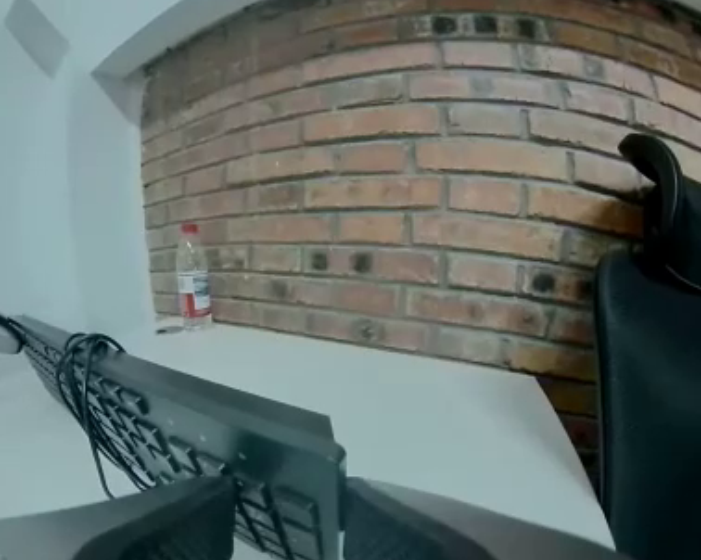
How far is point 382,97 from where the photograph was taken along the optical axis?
45.3 cm

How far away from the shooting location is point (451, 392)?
0.35 meters

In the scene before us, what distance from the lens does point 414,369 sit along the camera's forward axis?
413 millimetres

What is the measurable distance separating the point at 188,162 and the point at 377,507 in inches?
28.17

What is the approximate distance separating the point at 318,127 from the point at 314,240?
0.20 metres

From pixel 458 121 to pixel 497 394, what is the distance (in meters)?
0.40

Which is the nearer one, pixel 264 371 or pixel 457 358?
pixel 264 371

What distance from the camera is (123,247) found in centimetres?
58.5

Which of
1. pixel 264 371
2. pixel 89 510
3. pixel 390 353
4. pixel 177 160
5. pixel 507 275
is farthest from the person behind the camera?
pixel 177 160

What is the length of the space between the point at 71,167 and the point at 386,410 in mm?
809

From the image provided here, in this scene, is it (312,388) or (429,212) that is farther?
(429,212)

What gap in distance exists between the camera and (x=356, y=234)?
0.49 metres

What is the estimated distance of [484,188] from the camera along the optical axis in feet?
1.39

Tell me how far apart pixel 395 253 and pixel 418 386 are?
0.702ft

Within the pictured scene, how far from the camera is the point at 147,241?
0.64 metres

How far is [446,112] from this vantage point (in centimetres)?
42.9

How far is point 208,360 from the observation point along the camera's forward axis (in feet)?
1.29

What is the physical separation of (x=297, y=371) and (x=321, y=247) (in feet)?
0.74

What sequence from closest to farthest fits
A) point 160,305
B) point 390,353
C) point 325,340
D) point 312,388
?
1. point 312,388
2. point 390,353
3. point 325,340
4. point 160,305

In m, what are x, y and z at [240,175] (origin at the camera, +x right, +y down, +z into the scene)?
(-0.212, -0.218, 0.539)

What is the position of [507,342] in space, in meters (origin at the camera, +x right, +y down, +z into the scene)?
(0.252, 0.088, 0.430)

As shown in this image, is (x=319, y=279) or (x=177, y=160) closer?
(x=319, y=279)

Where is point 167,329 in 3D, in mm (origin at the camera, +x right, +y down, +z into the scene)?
(-403, 96, 536)
